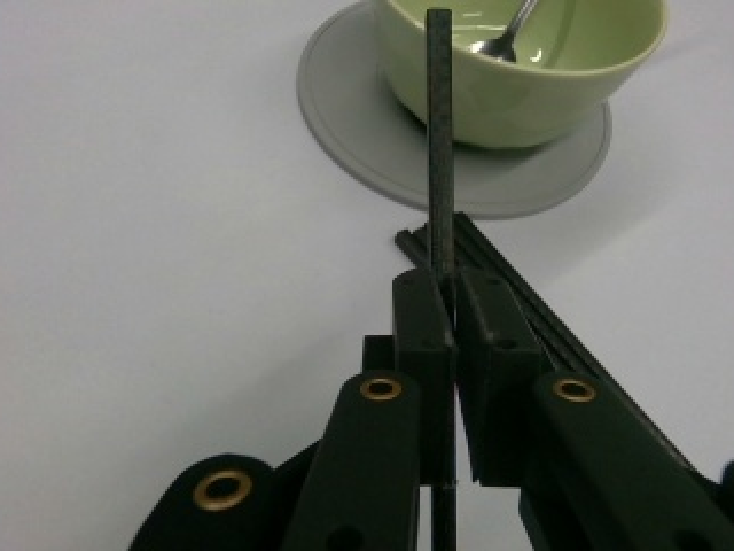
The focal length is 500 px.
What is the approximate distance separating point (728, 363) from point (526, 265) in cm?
8.9

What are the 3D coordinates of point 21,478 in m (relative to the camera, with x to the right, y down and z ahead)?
(-0.102, 0.060, 0.154)

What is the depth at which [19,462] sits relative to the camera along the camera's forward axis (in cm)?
15.6

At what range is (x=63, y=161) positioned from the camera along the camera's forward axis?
212 mm

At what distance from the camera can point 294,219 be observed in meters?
0.21

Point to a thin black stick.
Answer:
[439, 138]

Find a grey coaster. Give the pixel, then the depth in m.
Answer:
[358, 122], 0.230 m

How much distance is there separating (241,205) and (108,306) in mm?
62

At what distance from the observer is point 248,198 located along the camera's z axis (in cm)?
21.0

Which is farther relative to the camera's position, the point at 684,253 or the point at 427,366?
the point at 684,253

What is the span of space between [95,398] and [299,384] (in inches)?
2.57

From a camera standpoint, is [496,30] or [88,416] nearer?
[88,416]

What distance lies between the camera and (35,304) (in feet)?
0.59

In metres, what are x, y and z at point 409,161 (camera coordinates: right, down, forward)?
(0.019, -0.051, 0.221)

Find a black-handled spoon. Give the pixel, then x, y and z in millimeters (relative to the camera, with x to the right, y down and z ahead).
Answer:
(498, 42), at (59, -104, 218)

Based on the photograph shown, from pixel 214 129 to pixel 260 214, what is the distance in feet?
0.17

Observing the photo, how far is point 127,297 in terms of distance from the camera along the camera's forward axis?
18.4cm

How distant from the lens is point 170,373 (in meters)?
0.17

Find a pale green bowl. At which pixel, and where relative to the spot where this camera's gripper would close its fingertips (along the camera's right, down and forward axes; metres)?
(556,79), offset (0.045, -0.072, 0.050)

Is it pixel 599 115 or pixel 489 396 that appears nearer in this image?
pixel 489 396

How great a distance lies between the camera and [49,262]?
0.19 metres
